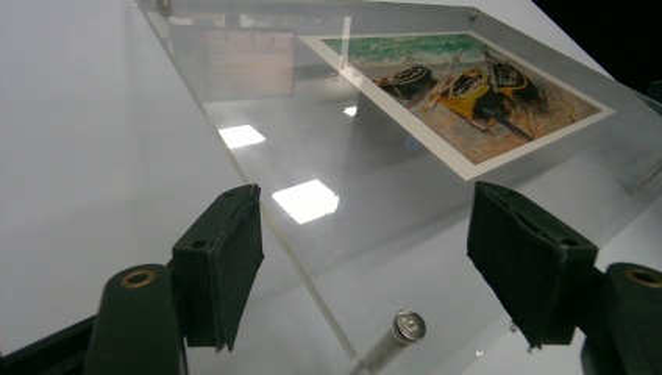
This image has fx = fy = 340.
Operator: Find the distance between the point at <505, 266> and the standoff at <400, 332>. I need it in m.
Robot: 0.034 m
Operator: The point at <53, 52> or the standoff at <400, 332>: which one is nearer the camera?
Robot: The standoff at <400, 332>
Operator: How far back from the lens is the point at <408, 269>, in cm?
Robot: 16.8 cm
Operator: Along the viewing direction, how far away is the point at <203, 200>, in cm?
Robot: 15.0 cm
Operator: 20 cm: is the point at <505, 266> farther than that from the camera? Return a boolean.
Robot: False
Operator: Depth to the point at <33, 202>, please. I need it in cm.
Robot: 12.6 cm
